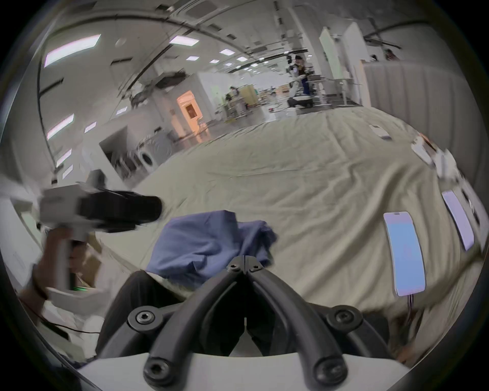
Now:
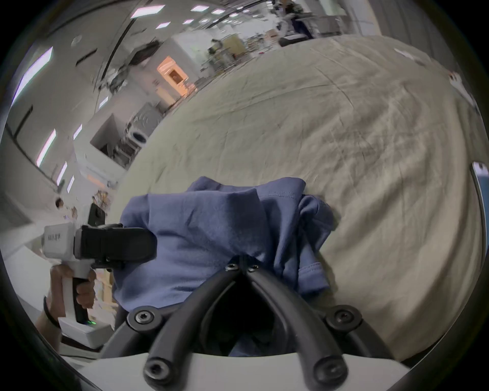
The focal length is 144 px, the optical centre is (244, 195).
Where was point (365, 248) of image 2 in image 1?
[288, 251]
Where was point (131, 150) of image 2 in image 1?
[133, 166]
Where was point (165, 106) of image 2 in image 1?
[175, 136]
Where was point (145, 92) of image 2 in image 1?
[161, 117]
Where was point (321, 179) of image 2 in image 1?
[274, 223]
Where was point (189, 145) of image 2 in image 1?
[206, 190]
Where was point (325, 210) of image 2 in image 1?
[272, 234]
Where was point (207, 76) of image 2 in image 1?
[219, 119]
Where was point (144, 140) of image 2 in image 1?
[151, 164]
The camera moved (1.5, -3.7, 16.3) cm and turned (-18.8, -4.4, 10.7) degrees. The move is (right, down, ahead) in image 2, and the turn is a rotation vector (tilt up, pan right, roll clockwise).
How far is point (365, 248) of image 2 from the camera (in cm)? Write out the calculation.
Match in image 1: (288, 251)
Lens distortion: too large to triangulate
Estimated depth ≈ 7.5 cm
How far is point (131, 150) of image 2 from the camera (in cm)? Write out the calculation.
Match in image 1: (133, 166)
Lens distortion: too large to triangulate
Estimated depth ≈ 522.5 cm
